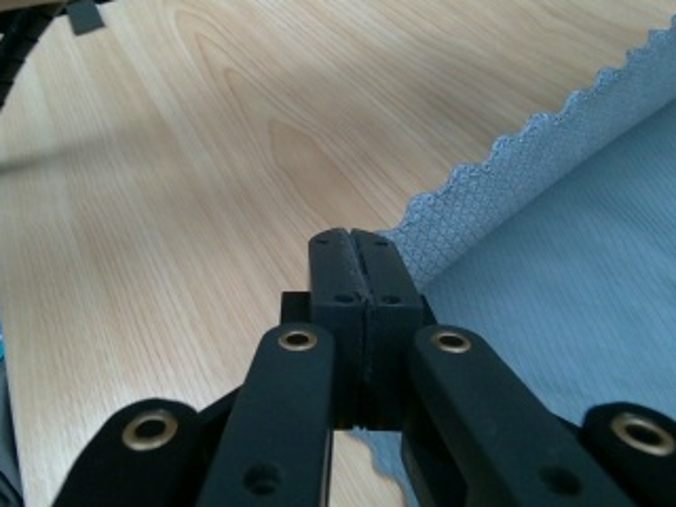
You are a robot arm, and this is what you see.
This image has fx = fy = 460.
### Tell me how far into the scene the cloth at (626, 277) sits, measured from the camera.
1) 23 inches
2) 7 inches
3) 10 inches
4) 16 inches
2)

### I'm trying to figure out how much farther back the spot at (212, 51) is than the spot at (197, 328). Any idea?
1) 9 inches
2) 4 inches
2)

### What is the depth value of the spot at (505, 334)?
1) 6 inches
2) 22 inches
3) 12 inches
1)

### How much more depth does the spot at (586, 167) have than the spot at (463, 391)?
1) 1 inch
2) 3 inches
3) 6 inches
3)

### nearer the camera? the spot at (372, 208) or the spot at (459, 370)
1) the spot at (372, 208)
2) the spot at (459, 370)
2)

